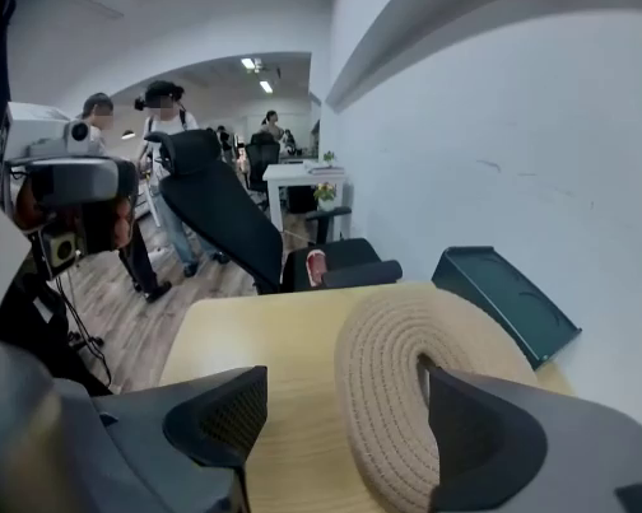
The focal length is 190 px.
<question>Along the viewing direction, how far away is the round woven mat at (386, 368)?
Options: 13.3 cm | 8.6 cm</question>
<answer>13.3 cm</answer>
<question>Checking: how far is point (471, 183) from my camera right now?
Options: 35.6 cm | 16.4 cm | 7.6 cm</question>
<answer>35.6 cm</answer>
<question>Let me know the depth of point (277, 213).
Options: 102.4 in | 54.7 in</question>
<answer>54.7 in</answer>
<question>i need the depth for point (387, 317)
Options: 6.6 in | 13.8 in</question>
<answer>6.6 in</answer>
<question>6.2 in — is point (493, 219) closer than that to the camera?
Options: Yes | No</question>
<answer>No</answer>
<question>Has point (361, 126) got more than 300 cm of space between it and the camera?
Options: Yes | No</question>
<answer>No</answer>
